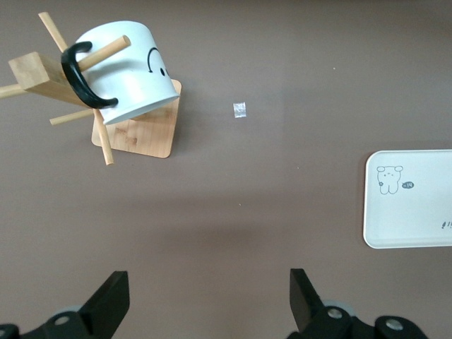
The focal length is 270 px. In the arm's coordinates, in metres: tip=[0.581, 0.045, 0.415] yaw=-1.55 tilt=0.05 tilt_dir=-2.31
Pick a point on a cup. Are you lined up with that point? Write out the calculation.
Cup: pixel (128, 85)
Spot straight below the gripper: (216, 178)
Offset right in the image ≈ -0.085 m
Offset up in the image ≈ 0.139 m
Image right, in the arm's axes = (cos(yaw), sin(yaw)) = (cos(-1.55), sin(-1.55)) = (0.021, -1.000)
Image up, in the arm's axes = (-sin(yaw), cos(yaw)) = (1.000, 0.021)
Move = offset right · image right + offset up · image up = -0.085 · (0.021, -1.000) + 0.139 · (1.000, 0.021) = (0.137, 0.088) m
New position = tip + move = (0.581, 0.045) + (0.137, 0.088) = (0.718, 0.133) m
Length of the move = √(0.137² + 0.088²) = 0.163 m
Lined up (within 0.02 m)? 0.163 ≥ 0.02, so no
